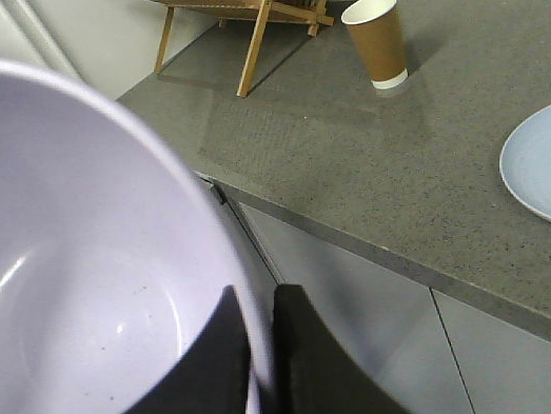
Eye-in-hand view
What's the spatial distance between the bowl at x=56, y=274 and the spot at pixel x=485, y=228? 50.6 cm
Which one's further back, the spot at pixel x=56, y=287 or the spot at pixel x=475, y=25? the spot at pixel x=475, y=25
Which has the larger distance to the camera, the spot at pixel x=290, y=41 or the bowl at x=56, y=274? the spot at pixel x=290, y=41
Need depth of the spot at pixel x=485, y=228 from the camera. 58.2 cm
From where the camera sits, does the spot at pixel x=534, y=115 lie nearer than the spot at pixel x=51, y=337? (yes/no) no
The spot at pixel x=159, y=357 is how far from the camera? 17.0 cm
